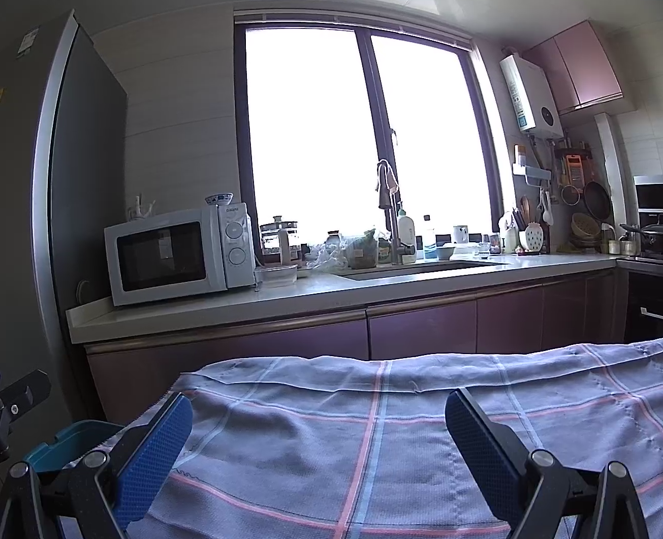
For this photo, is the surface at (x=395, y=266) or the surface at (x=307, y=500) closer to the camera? the surface at (x=307, y=500)
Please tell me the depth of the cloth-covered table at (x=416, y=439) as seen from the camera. 10 in
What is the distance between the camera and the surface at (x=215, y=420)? 12 in
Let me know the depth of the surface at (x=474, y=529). 6 in
